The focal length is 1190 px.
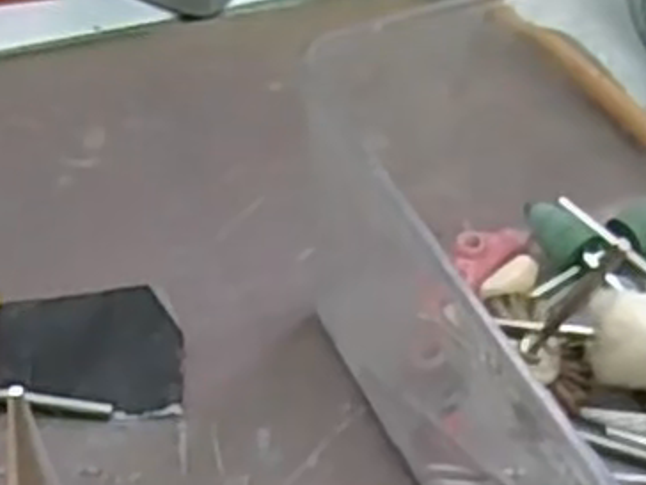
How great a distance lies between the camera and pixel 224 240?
0.242m

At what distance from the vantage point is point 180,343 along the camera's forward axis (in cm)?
22.2

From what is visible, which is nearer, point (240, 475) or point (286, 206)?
point (240, 475)

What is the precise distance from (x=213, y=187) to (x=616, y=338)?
0.291ft

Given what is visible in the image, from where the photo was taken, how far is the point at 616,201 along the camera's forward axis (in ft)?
0.800

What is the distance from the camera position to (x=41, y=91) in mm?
269

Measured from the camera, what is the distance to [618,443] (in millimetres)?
211

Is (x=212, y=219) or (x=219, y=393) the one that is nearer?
(x=219, y=393)

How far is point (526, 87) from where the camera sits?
0.895ft

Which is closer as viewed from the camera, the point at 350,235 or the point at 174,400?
the point at 174,400

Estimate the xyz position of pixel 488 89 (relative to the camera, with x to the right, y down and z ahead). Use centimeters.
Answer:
(3.8, -3.5, 27.3)

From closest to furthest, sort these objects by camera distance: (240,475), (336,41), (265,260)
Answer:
(240,475) → (265,260) → (336,41)

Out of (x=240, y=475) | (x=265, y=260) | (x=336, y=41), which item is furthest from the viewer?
(x=336, y=41)

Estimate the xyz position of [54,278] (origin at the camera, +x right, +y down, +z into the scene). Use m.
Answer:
(-0.052, 0.007, 0.230)

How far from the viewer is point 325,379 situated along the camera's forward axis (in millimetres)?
222

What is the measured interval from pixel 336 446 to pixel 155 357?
37mm

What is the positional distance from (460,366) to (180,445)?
0.172 feet

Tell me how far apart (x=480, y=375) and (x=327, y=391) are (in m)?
0.028

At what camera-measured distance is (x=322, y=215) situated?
0.247m

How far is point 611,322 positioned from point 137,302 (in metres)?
0.087

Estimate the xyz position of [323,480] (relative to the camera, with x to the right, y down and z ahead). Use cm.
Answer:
(0.0, 4.1, 20.9)

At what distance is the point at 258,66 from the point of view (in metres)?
0.282

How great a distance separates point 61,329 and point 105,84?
74 millimetres
